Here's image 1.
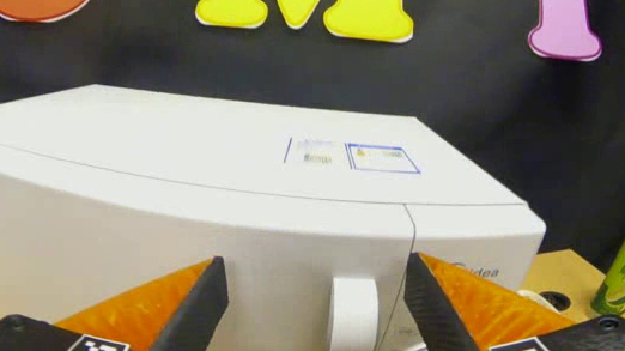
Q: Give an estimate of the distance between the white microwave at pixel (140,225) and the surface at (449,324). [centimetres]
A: about 14.4 centimetres
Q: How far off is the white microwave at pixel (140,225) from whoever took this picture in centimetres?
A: about 17.6 centimetres
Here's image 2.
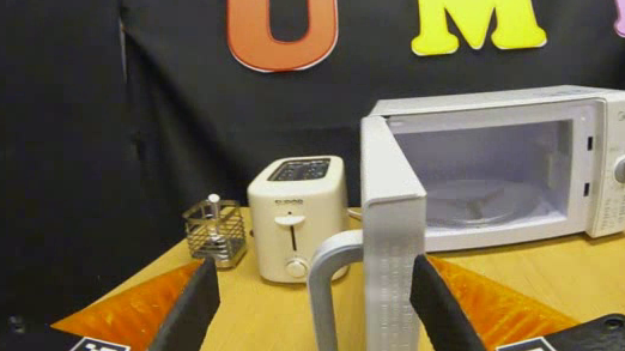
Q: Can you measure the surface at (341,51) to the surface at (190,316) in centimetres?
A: about 84.5 centimetres
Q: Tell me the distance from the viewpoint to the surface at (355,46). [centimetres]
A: about 85.4 centimetres
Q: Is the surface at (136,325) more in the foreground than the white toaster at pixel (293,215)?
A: yes
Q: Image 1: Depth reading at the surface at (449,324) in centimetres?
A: about 10.9 centimetres
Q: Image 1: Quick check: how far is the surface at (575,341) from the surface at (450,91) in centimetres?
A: about 58.6 centimetres
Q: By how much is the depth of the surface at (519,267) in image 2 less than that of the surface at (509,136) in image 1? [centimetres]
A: 15.6 centimetres
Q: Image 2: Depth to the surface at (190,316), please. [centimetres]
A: about 11.9 centimetres
